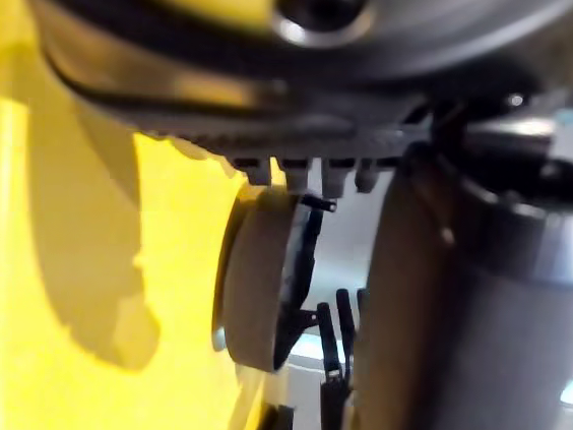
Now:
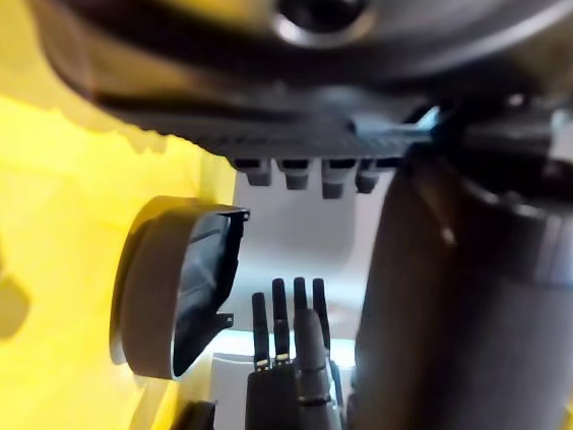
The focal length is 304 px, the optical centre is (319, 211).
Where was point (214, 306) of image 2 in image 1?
[295, 305]
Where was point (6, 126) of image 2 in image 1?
hidden
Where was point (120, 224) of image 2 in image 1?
[224, 208]
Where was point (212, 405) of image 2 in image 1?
[291, 410]
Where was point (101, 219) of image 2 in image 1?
[209, 200]
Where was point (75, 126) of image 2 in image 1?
hidden
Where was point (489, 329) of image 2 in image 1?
on the gripper
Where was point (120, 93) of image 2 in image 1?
on the gripper
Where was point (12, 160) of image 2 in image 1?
hidden
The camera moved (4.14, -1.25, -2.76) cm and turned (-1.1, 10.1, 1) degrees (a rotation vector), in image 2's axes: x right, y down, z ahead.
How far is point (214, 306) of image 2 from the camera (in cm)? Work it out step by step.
Same point in image 1: (295, 305)
Lens distortion: small
Without the rotation = (295, 305) rotated by (1.1, -10.1, -1) degrees = (242, 302)
Shift in x = 242 - 214 = 28 px
Pixels from centre = 242 - 319 = -77 px
Depth = (focal length · move right - pixels from centre · move ahead) / shift = (304 · 4.14 - (-77) · (-2.76)) / 28 = (1258.56 - 212.52) / 28 = 1046.04 / 28 = 37.4 cm
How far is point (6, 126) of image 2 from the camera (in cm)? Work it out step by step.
Same point in image 1: hidden, so can't triangulate
Depth ≈ 11.6 cm
